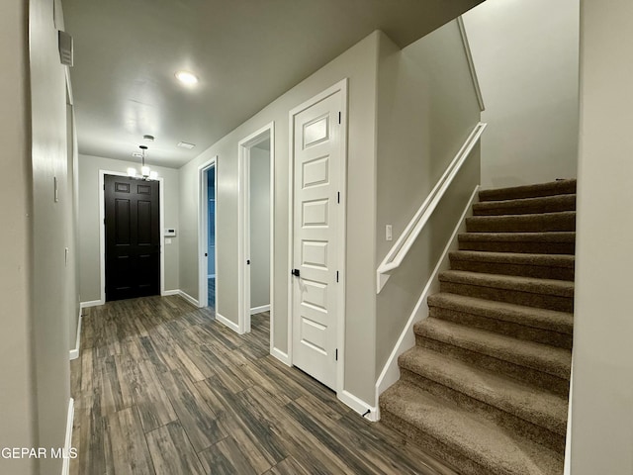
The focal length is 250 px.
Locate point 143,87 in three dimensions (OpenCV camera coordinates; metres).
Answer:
(-1.63, -1.41, 2.38)

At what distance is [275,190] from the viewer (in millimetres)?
2682

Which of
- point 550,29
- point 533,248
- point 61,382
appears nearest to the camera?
point 61,382

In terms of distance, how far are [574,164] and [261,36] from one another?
3913 millimetres

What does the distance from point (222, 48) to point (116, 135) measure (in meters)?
2.69

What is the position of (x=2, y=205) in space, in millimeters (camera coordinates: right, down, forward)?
(-759, -78, 610)

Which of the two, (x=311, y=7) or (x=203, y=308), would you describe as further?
(x=203, y=308)

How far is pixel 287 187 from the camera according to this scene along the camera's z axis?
99.0 inches

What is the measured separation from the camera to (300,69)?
2139 millimetres

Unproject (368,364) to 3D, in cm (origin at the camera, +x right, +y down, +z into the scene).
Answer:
(37, 90, 178)

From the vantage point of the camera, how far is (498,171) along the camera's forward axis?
3.67 metres

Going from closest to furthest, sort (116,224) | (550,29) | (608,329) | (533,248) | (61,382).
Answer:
1. (608,329)
2. (61,382)
3. (533,248)
4. (550,29)
5. (116,224)

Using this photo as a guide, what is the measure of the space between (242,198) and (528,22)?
4648 millimetres

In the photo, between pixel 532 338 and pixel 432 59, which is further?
pixel 432 59

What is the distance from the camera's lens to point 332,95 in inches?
79.6

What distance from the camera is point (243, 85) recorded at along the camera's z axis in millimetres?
2369

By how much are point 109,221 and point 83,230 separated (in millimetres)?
386

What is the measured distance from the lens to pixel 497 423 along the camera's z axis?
150cm

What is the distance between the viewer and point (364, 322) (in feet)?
5.92

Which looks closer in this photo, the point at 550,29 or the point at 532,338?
the point at 532,338

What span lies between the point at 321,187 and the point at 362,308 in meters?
1.02

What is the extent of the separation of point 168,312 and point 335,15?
4.45m

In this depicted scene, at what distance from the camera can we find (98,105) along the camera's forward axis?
2715mm
